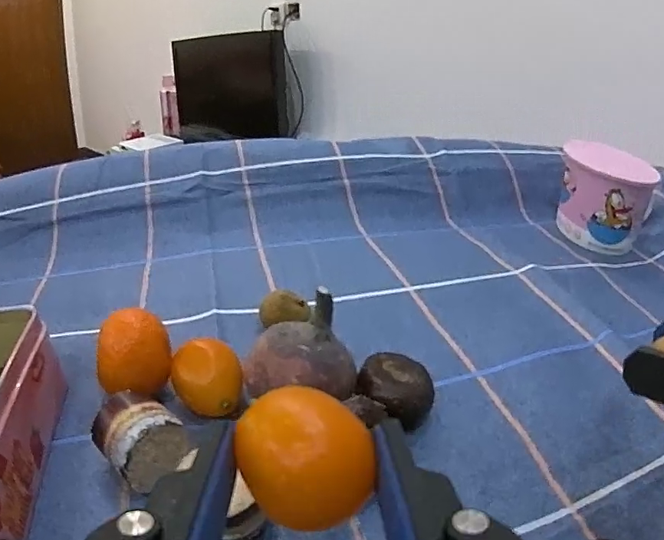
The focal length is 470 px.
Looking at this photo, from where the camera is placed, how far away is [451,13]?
1.142 m

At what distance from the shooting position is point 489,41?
43.19 inches

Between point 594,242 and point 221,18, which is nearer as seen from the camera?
point 594,242

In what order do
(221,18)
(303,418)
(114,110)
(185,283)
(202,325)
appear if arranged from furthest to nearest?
(114,110) > (221,18) > (185,283) > (202,325) > (303,418)

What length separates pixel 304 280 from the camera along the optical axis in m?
0.326

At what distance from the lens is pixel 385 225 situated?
1.345 ft

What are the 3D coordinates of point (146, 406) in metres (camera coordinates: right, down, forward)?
(-0.075, 0.054, 0.173)

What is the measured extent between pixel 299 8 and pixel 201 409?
1.702m

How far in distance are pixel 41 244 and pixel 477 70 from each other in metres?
1.157

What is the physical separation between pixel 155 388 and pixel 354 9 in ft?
4.917

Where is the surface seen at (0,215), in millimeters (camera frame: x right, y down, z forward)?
(-311, -60, 362)

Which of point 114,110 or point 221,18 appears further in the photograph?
point 114,110

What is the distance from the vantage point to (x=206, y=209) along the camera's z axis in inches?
15.45

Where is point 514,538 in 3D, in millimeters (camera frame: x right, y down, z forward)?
(34, 47, 70)

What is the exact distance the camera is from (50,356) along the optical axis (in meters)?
0.203

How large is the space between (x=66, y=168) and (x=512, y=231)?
42.9 cm

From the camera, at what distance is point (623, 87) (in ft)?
2.875

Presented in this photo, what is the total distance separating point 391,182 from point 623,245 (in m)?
0.233

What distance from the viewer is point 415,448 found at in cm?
19.4

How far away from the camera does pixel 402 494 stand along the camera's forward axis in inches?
3.43

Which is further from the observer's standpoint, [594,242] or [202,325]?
[594,242]

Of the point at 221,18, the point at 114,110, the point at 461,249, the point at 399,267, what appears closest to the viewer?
the point at 399,267

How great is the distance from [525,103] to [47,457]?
1229mm
